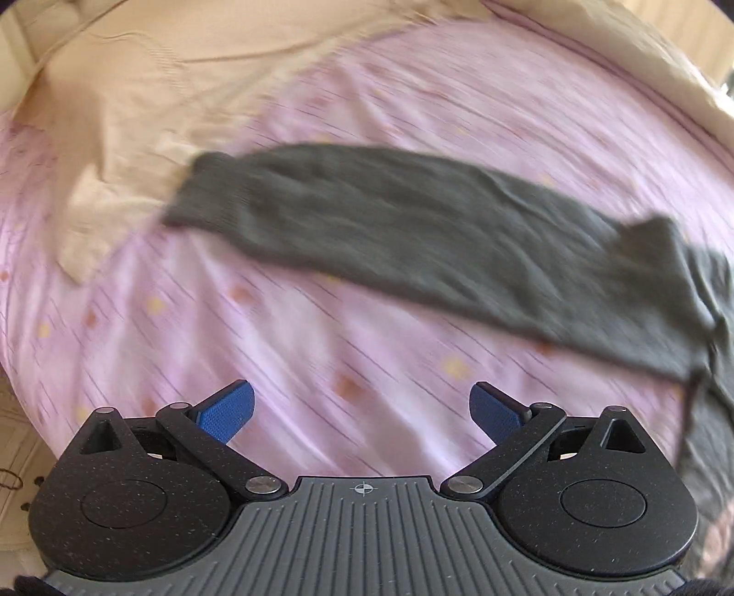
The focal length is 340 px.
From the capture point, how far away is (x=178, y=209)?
242 millimetres

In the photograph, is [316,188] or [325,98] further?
[325,98]

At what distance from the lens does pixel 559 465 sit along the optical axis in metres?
0.061

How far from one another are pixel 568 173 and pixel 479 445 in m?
0.256

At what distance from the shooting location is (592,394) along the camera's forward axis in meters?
0.183

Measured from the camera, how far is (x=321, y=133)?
275 millimetres

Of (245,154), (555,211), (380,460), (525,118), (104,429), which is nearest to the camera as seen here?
(104,429)

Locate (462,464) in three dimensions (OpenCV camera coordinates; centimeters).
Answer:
(5.5, 8.8, 17.0)

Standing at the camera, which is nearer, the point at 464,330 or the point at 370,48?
the point at 464,330

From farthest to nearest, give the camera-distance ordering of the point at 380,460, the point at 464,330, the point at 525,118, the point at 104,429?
the point at 525,118 → the point at 464,330 → the point at 380,460 → the point at 104,429

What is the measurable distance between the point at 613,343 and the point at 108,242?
1.352 ft

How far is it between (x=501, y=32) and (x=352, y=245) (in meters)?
0.558

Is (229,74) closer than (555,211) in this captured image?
No

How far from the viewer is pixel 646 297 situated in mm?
200

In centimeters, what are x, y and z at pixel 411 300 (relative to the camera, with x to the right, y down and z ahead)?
(3.0, -0.4, 20.9)

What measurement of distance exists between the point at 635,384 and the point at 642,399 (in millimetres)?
14

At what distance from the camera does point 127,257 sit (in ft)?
0.752

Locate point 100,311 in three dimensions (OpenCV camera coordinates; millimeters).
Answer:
(-207, 5, 211)

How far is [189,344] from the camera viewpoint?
196 millimetres

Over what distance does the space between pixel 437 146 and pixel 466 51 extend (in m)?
0.257

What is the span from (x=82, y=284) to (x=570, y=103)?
1.898ft

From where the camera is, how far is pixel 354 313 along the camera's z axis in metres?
0.206

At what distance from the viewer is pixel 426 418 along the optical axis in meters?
0.181
